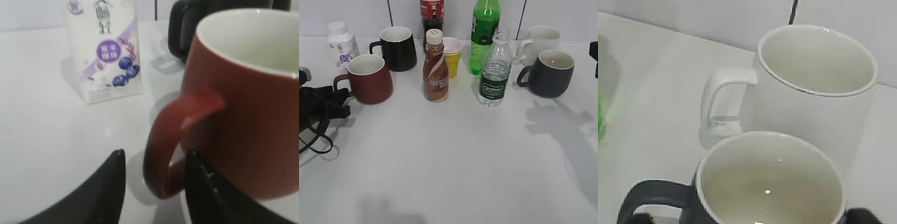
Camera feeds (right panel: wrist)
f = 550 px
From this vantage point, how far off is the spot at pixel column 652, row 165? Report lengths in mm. 369mm
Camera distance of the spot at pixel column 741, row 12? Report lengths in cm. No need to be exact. 48cm
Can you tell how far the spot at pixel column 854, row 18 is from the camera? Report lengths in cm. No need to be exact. 45cm
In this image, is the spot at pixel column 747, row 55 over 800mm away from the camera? No
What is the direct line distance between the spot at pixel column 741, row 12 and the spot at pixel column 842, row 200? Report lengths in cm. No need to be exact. 26cm
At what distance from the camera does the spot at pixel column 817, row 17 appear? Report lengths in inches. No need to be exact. 18in
